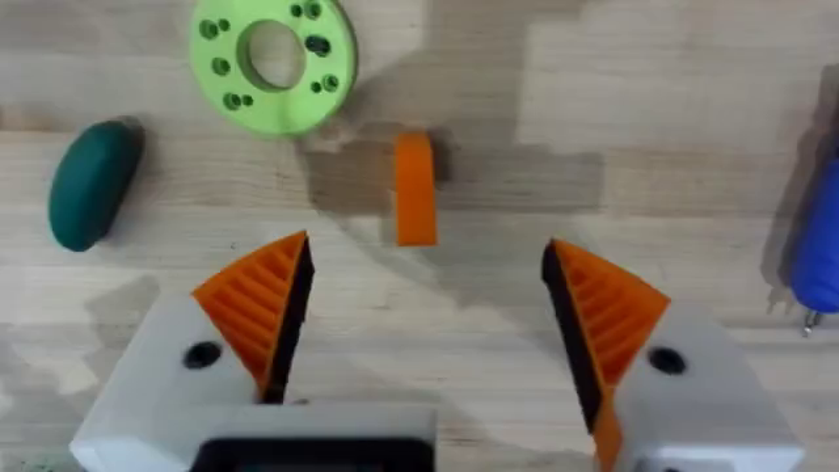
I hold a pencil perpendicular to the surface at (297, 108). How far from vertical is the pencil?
2 deg.
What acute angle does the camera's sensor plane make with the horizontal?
22 deg.
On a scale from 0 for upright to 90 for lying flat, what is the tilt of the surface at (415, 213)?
48 deg.
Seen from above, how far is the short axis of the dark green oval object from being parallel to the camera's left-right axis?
33 deg.
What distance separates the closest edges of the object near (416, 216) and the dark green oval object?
6.1 inches.
